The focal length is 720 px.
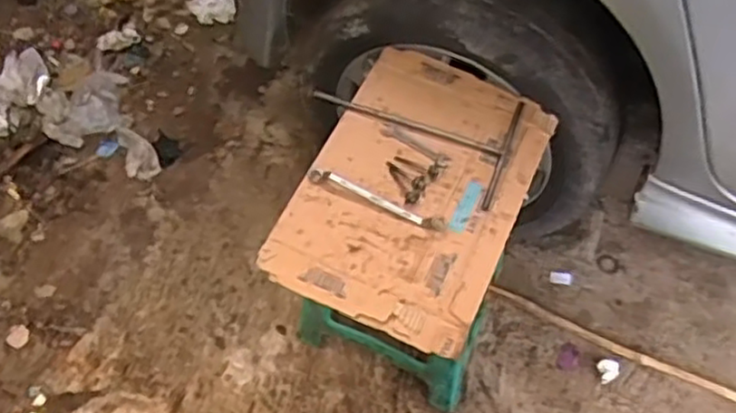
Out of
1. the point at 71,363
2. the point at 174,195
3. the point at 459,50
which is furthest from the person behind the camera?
the point at 174,195

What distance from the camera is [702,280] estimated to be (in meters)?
1.445

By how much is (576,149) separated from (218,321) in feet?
2.360

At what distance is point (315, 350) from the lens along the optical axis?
4.440 feet

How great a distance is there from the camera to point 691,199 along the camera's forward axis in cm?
108.0

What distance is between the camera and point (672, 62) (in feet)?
3.008

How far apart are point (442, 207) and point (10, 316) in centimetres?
85.7

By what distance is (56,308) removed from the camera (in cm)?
133.3

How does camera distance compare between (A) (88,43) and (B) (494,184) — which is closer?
(B) (494,184)

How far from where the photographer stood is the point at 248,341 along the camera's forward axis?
4.438 ft

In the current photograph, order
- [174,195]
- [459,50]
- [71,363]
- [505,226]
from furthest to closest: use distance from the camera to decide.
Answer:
1. [174,195]
2. [71,363]
3. [459,50]
4. [505,226]

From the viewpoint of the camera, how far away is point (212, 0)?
1642mm

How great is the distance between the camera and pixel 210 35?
5.314 feet

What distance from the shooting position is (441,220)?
3.157ft

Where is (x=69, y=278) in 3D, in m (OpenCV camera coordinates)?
(-0.562, 0.136, 1.352)

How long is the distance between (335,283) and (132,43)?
3.056 feet

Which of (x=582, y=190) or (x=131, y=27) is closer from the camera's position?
(x=582, y=190)

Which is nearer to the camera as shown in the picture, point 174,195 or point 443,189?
point 443,189

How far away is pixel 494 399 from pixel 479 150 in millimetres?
523

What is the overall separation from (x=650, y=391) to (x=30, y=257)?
118.9cm

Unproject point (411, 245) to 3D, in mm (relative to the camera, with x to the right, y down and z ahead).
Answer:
(58, 52, 946)

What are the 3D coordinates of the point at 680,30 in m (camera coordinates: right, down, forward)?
(0.385, -0.218, 0.887)

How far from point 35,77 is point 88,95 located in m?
0.117
